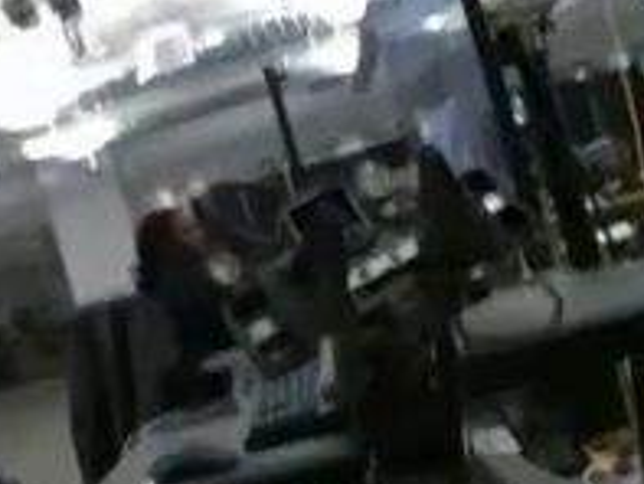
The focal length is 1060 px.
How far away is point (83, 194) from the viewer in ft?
15.953

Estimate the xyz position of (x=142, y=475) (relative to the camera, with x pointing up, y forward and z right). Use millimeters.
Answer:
(-323, 1439, -250)

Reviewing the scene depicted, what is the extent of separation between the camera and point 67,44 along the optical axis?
5.038m

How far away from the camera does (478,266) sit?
647 mm

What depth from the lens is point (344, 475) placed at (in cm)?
129.8

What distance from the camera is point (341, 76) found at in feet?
17.066

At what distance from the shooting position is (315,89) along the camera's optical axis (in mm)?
5193

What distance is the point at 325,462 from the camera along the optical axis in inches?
51.07

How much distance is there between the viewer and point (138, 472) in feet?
4.744

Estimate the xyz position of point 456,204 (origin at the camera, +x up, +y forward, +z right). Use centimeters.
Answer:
(2.0, 63.6, 7.3)

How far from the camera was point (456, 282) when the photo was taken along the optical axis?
0.652 m
